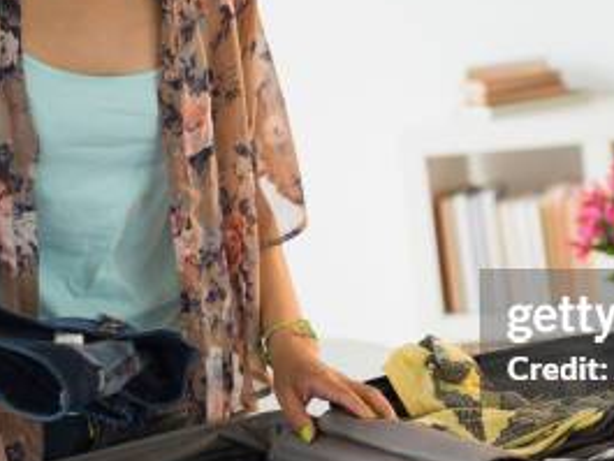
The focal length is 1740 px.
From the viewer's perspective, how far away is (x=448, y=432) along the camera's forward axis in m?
1.52

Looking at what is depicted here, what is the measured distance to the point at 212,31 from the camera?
1730mm

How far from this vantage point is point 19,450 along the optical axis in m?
1.63

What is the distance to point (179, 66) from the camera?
1675 mm

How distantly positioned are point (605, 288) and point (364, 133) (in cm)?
85

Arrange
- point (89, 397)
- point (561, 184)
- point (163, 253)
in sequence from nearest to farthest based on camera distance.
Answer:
point (89, 397) → point (163, 253) → point (561, 184)

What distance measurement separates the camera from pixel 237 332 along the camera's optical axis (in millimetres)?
1749

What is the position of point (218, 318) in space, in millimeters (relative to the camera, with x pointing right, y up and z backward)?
(-86, -86, -1698)

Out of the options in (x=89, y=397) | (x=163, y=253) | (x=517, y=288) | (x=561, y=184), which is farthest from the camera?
(x=561, y=184)

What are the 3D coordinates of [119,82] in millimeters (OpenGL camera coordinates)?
(-178, 141, -1648)

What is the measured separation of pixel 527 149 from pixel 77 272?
2.47 meters

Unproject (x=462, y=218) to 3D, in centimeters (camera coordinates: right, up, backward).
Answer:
(34, 3, -381)

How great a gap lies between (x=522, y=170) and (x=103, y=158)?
2.50 meters

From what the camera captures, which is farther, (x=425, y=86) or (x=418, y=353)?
(x=425, y=86)

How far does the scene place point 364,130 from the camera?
418 cm

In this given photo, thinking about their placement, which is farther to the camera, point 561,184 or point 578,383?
point 561,184

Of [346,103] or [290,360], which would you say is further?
[346,103]

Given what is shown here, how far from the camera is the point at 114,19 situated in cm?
168

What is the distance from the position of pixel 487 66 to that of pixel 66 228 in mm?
2492

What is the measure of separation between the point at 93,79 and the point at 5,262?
0.63ft

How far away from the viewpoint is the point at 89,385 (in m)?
1.43

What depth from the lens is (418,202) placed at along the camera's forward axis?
3.78 meters

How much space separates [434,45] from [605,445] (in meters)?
2.67
